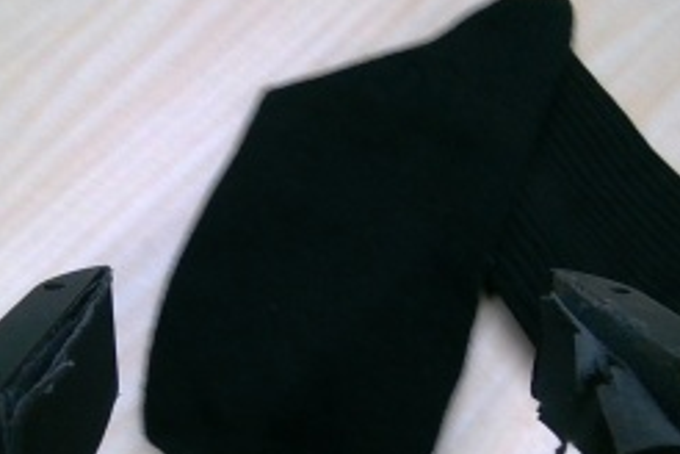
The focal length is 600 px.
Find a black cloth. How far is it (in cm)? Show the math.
Pixel: (388, 203)
Opposite edges: (150, 371), (646, 146)
Apparent span = √((646 - 150)² + (371 - 146)²) = 545 px
Physical span ≈ 16.2 cm
Depth = focal length · physical span / apparent span = 600 · 16.2 / 545 = 17.8 cm
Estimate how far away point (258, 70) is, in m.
0.194
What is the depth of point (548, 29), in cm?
19.9
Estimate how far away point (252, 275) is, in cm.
16.9
